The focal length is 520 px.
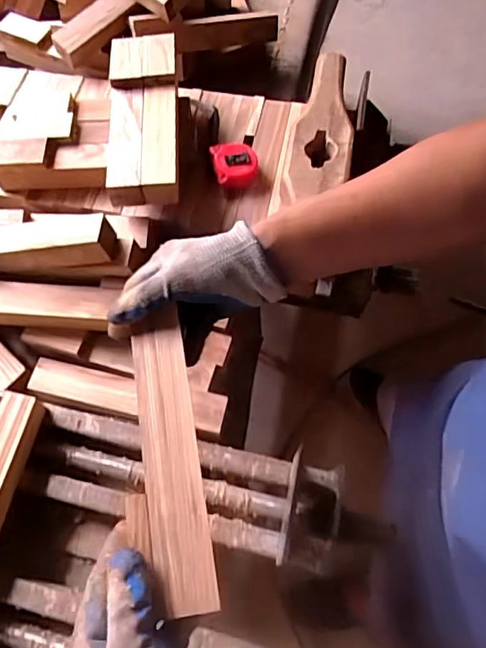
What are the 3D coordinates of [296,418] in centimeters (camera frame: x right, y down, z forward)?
(14.7, 26.1, 149.9)

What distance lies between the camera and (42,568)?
0.599 metres

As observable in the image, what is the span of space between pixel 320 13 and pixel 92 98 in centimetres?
59.2

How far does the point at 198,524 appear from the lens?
38.4 cm

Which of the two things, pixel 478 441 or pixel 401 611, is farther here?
pixel 401 611

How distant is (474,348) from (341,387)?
0.368 metres

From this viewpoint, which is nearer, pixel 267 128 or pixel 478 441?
pixel 478 441

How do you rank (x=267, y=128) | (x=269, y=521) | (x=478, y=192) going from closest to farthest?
(x=478, y=192)
(x=269, y=521)
(x=267, y=128)

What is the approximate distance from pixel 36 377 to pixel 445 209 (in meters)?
0.512

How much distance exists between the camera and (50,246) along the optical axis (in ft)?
2.010

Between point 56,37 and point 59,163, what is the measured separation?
246mm

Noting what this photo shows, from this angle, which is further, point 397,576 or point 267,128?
point 267,128

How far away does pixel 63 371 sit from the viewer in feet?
2.163

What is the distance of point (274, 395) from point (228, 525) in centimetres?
90.8

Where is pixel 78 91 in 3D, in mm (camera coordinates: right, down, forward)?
(-252, -358, 761)

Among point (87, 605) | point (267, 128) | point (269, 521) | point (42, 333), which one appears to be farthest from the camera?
point (267, 128)

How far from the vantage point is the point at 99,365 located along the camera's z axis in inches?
26.18

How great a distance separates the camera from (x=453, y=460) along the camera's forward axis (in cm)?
39.1

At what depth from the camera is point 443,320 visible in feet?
4.886

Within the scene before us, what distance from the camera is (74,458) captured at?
627 millimetres

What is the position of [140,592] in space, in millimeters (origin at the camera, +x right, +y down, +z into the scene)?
(-67, 172, 345)

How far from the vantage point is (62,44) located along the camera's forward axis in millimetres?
761

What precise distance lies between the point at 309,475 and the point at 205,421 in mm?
132
